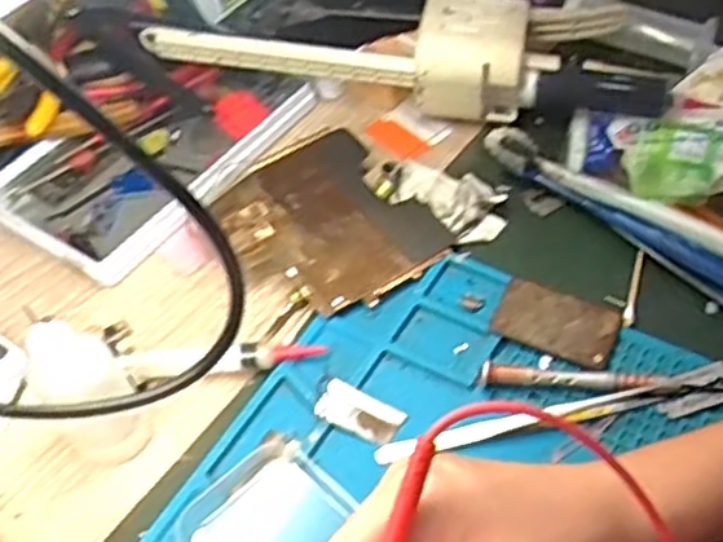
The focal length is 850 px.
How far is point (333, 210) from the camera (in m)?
0.459
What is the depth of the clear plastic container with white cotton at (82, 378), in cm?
36.9
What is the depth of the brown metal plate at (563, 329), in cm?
42.9
